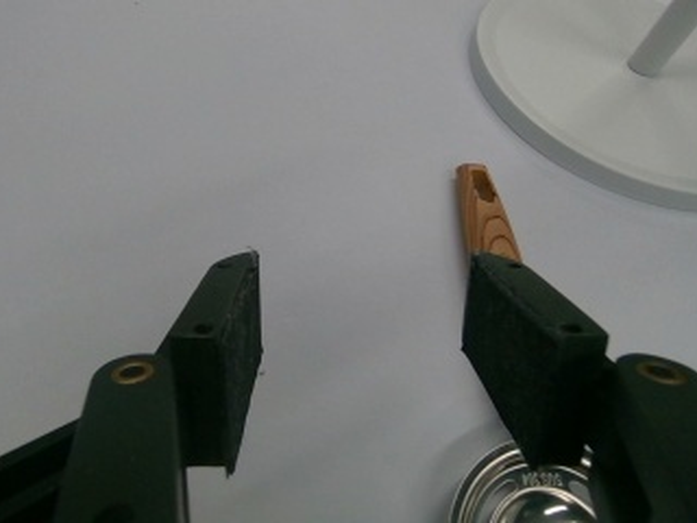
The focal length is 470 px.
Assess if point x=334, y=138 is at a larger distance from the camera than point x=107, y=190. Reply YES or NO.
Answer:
YES
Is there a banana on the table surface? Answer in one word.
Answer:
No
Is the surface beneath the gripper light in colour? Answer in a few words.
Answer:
Yes, it is light.
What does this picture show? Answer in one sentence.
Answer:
Two dark gripper fingers reach over a pale surface with a wooden handle, a shiny round metal object and a white round base with a post.
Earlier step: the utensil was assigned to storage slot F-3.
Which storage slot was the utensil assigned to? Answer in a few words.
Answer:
Slot F-3
